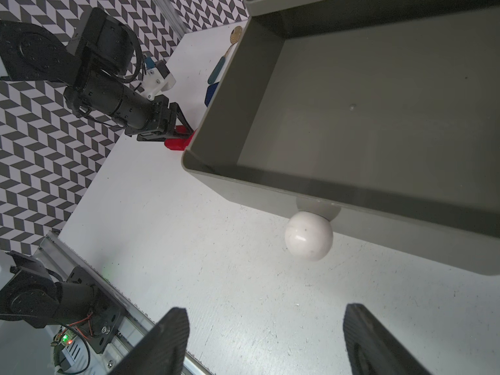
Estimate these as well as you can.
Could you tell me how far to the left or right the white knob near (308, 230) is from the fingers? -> right 0.025 m
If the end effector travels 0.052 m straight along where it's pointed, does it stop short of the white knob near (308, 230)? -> no
